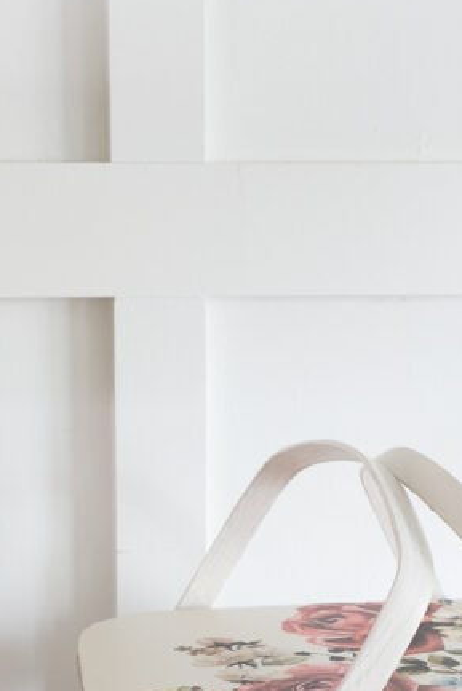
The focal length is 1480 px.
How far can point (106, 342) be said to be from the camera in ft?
3.51

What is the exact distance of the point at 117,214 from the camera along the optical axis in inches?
40.8

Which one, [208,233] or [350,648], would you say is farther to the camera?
[208,233]

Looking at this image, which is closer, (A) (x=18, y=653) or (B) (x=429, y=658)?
(B) (x=429, y=658)

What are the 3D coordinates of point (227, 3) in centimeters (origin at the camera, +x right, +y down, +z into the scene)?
(0, -24, 107)

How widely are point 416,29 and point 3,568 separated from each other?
1.60 feet

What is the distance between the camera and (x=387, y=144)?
3.58 feet

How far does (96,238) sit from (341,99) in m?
0.20

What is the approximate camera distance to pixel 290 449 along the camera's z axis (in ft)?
3.15

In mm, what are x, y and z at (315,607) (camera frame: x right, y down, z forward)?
(57, 174, 973)

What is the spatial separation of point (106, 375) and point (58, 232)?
0.36 feet

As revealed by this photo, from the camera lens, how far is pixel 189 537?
1070 mm

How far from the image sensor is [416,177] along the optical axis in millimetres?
1070

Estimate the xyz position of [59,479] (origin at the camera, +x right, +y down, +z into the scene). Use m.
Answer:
(-0.13, 0.10, 1.08)

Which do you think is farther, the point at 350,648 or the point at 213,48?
the point at 213,48

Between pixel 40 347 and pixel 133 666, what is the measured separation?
0.28m

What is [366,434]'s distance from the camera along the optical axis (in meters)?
1.10

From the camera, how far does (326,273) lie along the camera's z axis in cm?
107

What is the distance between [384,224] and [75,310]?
228 millimetres

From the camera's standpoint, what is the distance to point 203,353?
3.47 feet

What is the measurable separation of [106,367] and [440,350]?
25cm
